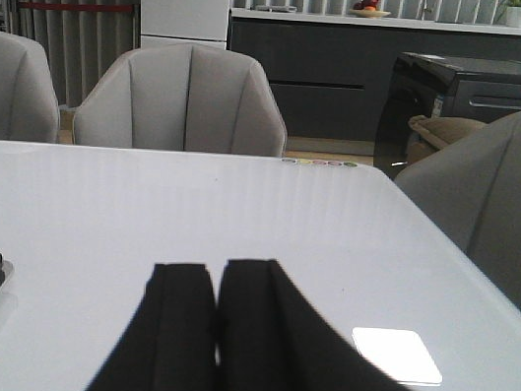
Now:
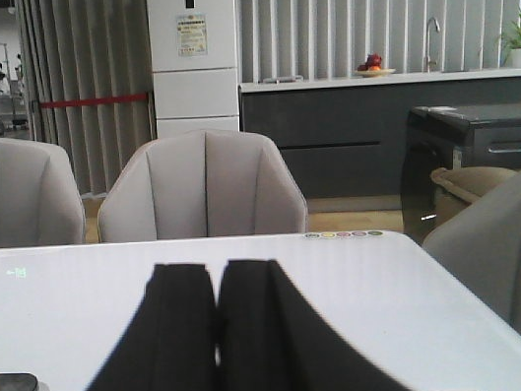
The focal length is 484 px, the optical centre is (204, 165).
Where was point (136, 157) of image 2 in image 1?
[118, 63]
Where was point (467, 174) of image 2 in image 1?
[444, 124]
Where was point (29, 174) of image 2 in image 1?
[3, 67]
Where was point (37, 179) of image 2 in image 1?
[12, 74]
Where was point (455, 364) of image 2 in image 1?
[411, 285]
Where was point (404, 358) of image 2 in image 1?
[363, 274]
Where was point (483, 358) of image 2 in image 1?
[438, 282]
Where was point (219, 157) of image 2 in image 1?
[203, 73]
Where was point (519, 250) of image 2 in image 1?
[486, 192]
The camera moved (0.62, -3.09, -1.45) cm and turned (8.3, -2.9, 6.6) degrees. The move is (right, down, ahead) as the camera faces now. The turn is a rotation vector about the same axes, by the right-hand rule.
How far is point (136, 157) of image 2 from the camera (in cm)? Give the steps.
Match in image 1: (118, 63)
Lens distortion: small
Corrected for the turn = (118, 63) rotated by (-8.3, 2.9, -6.6) degrees = (138, 144)
Disparity in y = 144 - 157 = -13 px
Pixels from centre = 144 - 165 = -21 px
Depth = (focal length * move down - pixels from centre * move ahead) / disparity = (484 * (-3.09) - (-21) * (-1.45)) / (-13) = (-1495.56 - 30.45) / (-13) = -1526.01 / (-13) = 117.4 cm
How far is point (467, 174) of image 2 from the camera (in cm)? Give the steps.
Match in image 1: (444, 124)
Lens distortion: small
Corrected for the turn = (444, 124) rotated by (-8.3, 2.9, -6.6) degrees = (471, 165)
Disparity in y = 165 - 174 = -9 px, too small to triangulate
Depth ~ 152.1 cm
